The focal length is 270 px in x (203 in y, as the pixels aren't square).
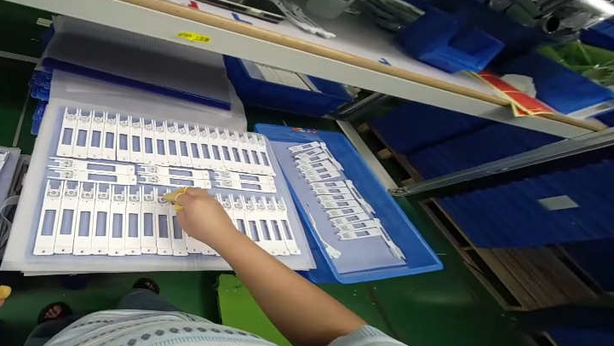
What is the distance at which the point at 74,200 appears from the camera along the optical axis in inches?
11.62

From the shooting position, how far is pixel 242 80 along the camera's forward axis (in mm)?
1128

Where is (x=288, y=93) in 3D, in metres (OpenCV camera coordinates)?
(-0.067, -0.470, 1.352)

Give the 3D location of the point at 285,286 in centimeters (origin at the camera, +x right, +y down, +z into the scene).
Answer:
(-2.1, 17.6, 35.5)

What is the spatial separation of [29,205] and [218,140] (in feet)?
1.37

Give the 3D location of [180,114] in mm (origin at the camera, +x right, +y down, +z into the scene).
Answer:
(-256, -188, 594)

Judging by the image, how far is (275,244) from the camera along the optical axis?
1.768 ft

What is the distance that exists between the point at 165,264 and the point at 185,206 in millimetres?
127

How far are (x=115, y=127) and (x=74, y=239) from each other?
0.28 m

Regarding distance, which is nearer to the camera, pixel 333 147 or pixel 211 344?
pixel 211 344

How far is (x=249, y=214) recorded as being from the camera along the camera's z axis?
534 mm

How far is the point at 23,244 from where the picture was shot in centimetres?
22.5

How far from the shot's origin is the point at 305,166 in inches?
38.51

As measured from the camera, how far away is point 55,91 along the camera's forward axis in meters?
0.39

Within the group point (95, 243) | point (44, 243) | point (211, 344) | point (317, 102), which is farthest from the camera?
point (317, 102)

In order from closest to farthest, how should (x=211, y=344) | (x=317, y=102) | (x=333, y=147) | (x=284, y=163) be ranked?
(x=211, y=344), (x=284, y=163), (x=333, y=147), (x=317, y=102)

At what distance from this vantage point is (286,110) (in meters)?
1.38

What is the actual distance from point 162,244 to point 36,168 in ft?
0.84

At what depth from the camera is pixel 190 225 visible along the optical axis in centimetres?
35.4

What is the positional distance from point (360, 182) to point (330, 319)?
778 millimetres

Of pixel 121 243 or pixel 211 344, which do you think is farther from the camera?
pixel 121 243

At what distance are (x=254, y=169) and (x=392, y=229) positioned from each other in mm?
603
